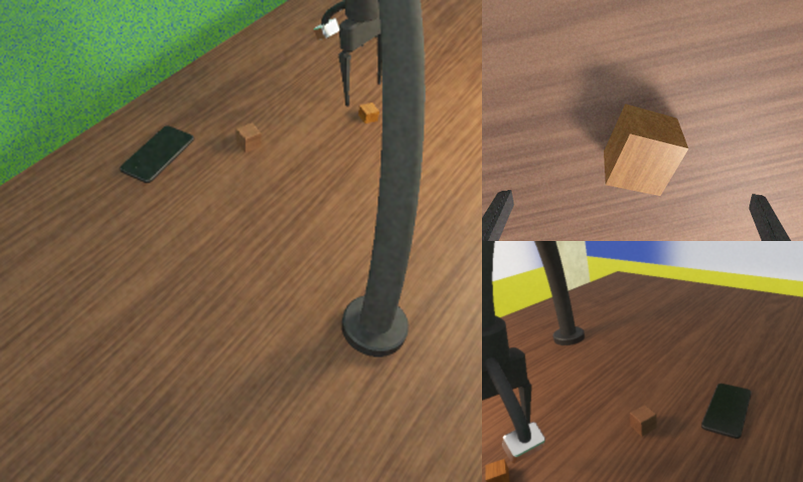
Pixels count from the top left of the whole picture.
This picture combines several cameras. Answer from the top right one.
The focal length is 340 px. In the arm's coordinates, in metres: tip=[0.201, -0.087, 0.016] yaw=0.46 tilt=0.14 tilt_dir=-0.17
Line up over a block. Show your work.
Block: pixel (644, 151)
Where the gripper would land: (620, 114)
Offset right in the picture: about 0.009 m
Offset up in the picture: about -0.004 m
Picture right, in the arm's axes = (cos(yaw), sin(yaw)) = (cos(0.46), sin(0.46)) = (0.896, 0.444)
Picture up, in the arm's axes = (-sin(yaw), cos(yaw)) = (-0.444, 0.896)
Move = offset right * picture right + offset up * picture up = 0.009 * (0.896, 0.444) + (-0.004) * (-0.444, 0.896) = (0.010, 0.000) m
Target = tip + move = (0.201, -0.087) + (0.010, 0.000) = (0.211, -0.087) m
Length of the move = sqrt(0.010^2 + 0.000^2) = 0.010 m
Lined up before moving (within 0.02 m)? 0.010 < 0.02, so yes
